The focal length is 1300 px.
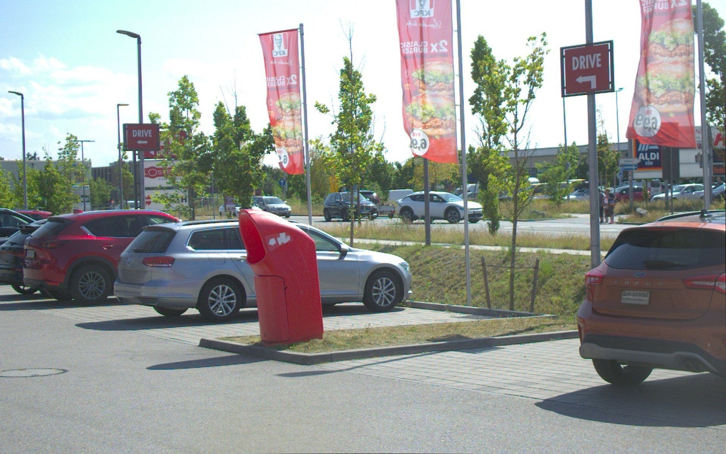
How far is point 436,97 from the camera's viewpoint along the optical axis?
29.1 metres

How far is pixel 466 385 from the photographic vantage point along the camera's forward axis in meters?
11.6

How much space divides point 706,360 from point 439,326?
23.4 feet

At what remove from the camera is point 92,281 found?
22387mm

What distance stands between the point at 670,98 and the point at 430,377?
12.3 meters

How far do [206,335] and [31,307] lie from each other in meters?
6.68

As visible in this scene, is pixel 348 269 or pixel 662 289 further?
pixel 348 269

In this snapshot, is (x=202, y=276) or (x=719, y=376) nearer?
(x=719, y=376)

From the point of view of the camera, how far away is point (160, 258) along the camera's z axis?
60.1 ft

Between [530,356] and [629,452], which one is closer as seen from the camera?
[629,452]

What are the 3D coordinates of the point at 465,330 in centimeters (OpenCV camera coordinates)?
(128, 131, 1586)

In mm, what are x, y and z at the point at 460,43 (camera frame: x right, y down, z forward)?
(2236, -3960, 28922)

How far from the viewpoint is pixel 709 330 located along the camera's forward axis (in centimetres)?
971

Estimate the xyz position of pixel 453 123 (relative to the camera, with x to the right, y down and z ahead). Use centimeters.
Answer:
(207, -219, 2896)

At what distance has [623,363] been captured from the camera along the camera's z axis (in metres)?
10.3

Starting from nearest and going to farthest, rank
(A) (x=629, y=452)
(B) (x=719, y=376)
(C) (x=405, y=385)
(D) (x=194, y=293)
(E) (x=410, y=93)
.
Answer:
(A) (x=629, y=452)
(B) (x=719, y=376)
(C) (x=405, y=385)
(D) (x=194, y=293)
(E) (x=410, y=93)

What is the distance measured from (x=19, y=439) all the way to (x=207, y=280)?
9.17 metres

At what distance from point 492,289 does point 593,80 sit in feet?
47.4

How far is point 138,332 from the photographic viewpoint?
56.9ft

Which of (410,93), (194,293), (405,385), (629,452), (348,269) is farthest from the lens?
(410,93)

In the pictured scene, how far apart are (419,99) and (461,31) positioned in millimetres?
1763

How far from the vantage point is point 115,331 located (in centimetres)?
1757

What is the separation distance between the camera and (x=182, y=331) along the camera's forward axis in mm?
17366
